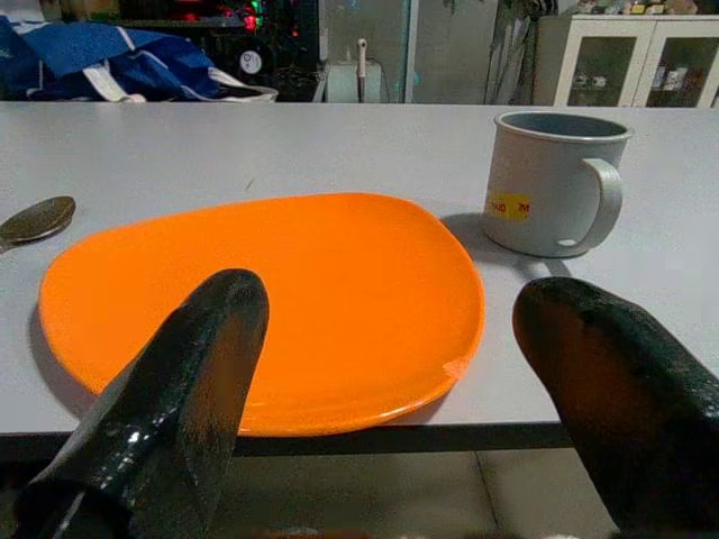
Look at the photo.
The surface at 325,383 lies at a distance from the surface at 653,241 of about 11 inches.
How much farther the surface at 473,304 is than the surface at 53,420 from the camera: 2 inches.
The scene depth at the surface at 100,262 is 10 inches.
As the crow flies, the surface at 100,262 to the surface at 473,304 is 8 inches.
The scene depth at the surface at 355,440 is 7 inches.
The distance from the camera to the surface at 653,241 is 13 inches.
From the viewpoint of this photo, the surface at 574,350 is 3 inches away.
